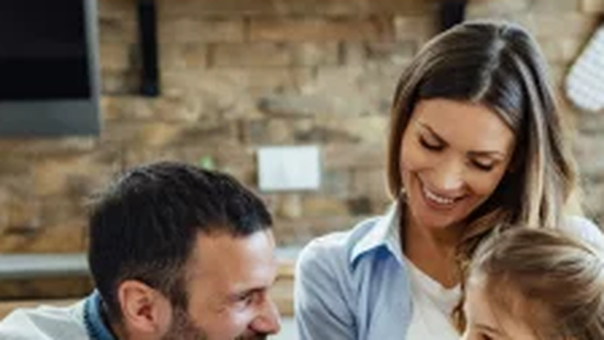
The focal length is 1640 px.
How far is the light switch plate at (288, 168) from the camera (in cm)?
392.8
